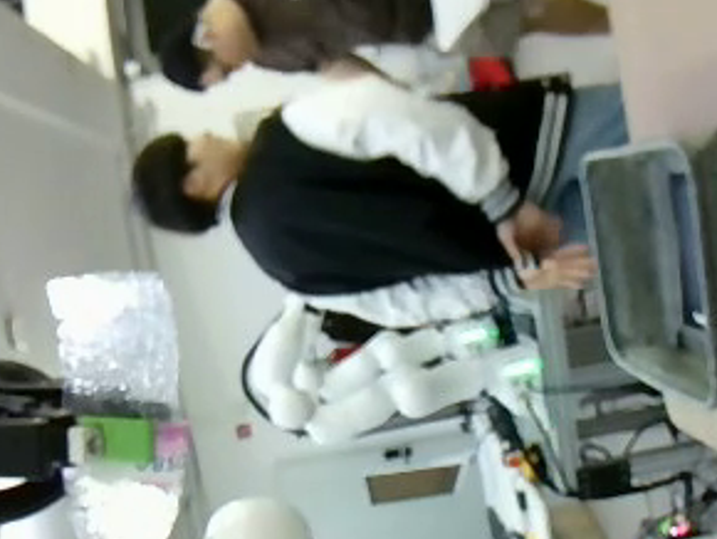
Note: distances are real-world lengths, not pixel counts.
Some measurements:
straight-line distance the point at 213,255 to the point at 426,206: 435.4cm
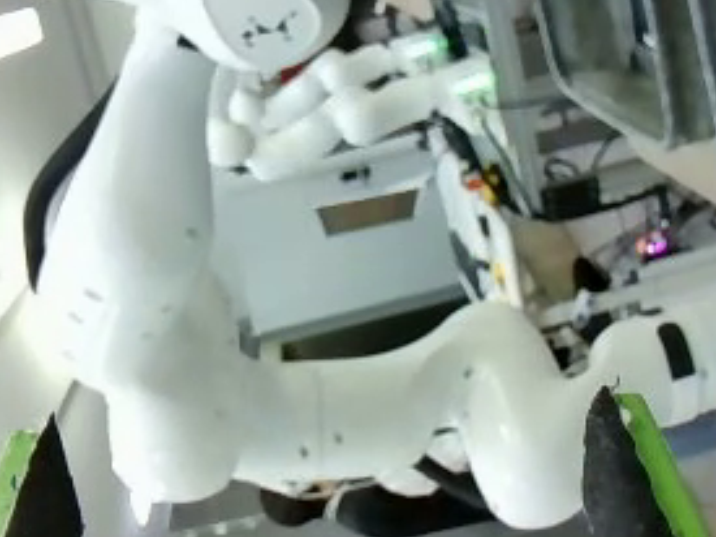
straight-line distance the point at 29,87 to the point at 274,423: 404.0cm
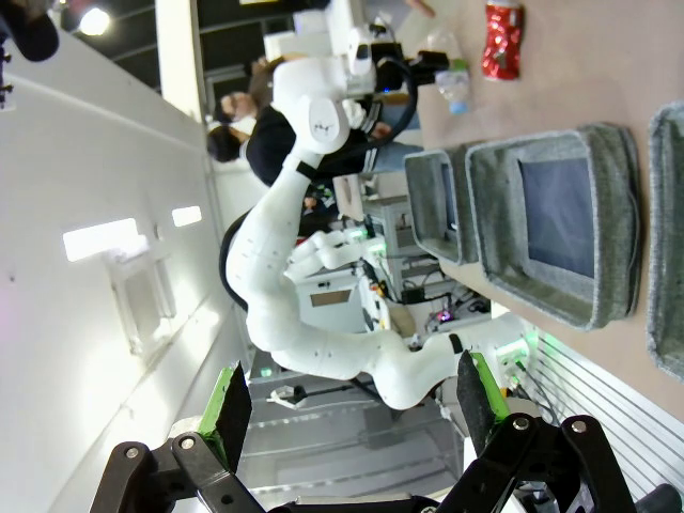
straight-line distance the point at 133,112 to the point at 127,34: 235.6cm
